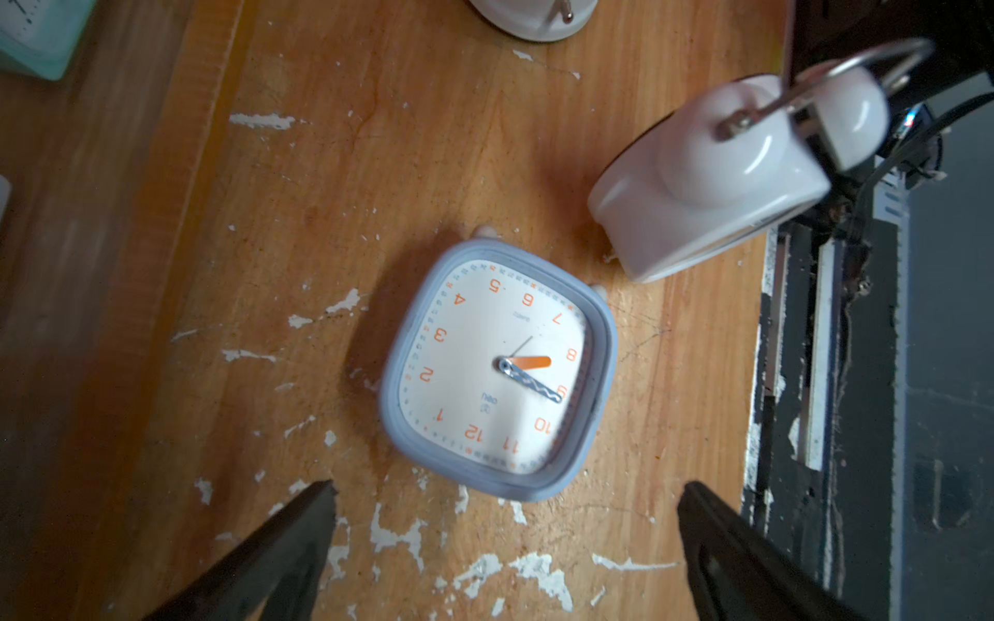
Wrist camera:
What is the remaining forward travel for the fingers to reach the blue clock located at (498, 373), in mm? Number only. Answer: 64
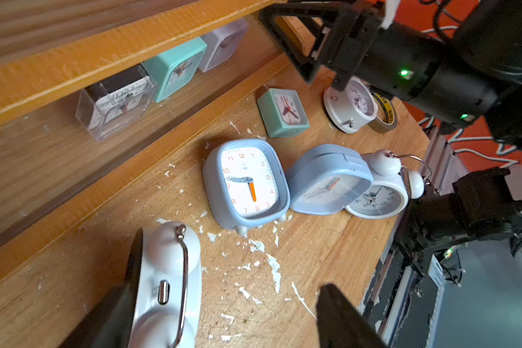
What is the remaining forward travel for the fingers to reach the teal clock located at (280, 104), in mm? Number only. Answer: 323
